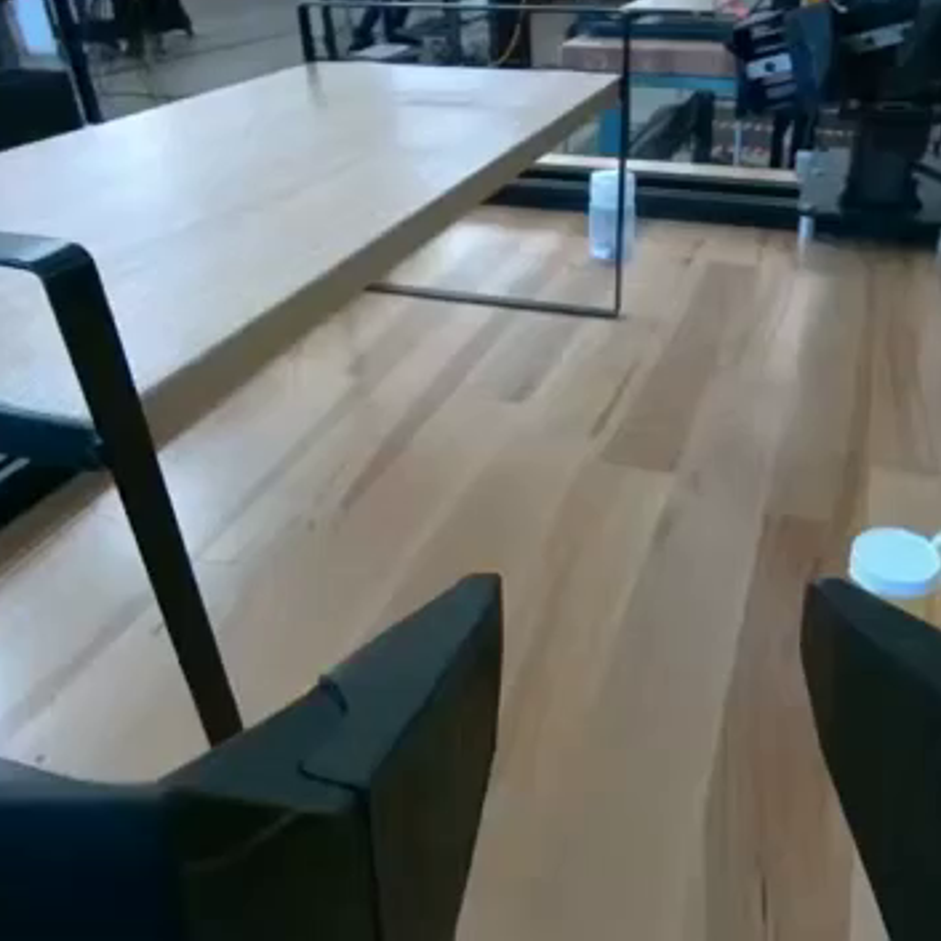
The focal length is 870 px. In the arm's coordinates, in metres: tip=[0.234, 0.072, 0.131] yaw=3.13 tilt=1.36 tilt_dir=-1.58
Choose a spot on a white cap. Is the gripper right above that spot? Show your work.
White cap: at (894, 555)
Going straight down, the gripper lands: below the image
Offset right in the image: about 0.080 m
Offset up in the image: about 0.121 m
Image right, in the arm's axes = (cos(yaw), sin(yaw)) = (cos(3.13), sin(3.13)) = (-1.000, 0.012)
Image up, in the arm's axes = (-sin(yaw), cos(yaw)) = (-0.012, -1.000)
Move = offset right * image right + offset up * image up = 0.080 * (-1.000, 0.012) + 0.121 * (-0.012, -1.000) = (-0.081, -0.120) m
Goal = tip + move = (0.234, 0.072) + (-0.081, -0.120) = (0.153, -0.048) m
Length of the move = sqrt((-0.081)^2 + (-0.120)^2) = 0.145 m
Lined up (within 0.02 m)? 0.145 >= 0.02, so no
